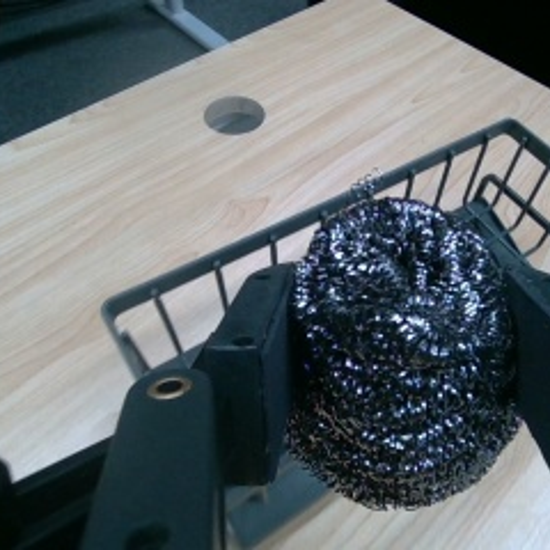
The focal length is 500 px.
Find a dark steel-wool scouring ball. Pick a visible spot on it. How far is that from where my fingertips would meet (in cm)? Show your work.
Where the fingertips would meet: at (396, 303), depth ≈ 11.2 cm
Dark steel-wool scouring ball: at (402, 427), depth ≈ 8.7 cm
Forward = object depth - fingertip depth = 8.7 - 11.2 = -2.5 cm
Right of the fingertips ≈ -0.1 cm
Down from the fingertips ≈ 2.0 cm
Straight-line distance = √(forward² + right² + down²) = √((-2.5)² + (-0.1)² + 2.0²) = 3.2 cm
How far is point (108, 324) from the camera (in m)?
0.183
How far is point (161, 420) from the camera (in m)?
0.064
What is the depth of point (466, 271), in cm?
9.6
